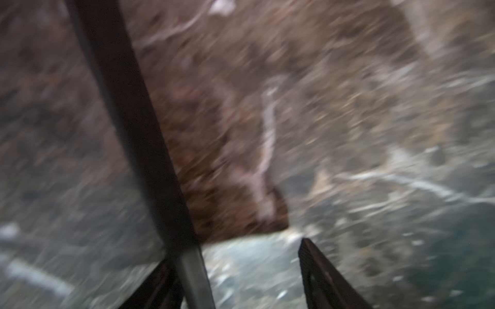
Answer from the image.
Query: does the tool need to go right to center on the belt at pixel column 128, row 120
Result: No
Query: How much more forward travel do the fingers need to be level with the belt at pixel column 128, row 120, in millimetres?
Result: About 15 millimeters
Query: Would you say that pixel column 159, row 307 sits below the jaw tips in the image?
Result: Yes
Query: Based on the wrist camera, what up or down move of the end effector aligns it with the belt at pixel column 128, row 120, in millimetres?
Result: Up by 63 millimeters
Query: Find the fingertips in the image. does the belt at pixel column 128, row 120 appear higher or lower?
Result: Higher
